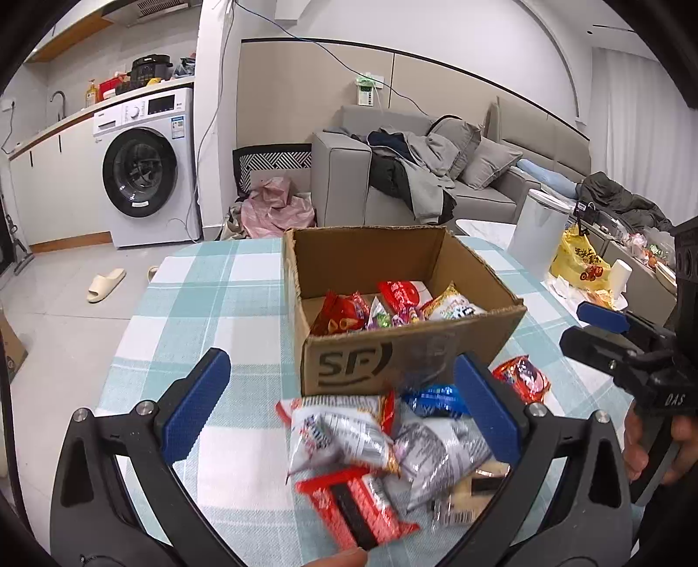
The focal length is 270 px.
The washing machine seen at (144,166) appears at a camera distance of 1098 mm.
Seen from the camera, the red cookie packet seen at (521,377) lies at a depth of 231 mm.
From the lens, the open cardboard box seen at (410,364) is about 208 mm away.
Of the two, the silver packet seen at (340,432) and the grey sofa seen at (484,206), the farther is the grey sofa.
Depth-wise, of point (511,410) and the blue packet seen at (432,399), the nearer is point (511,410).
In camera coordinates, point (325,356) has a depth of 177 mm.
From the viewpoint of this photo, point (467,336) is 206 mm away.
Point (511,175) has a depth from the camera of 1435 mm.
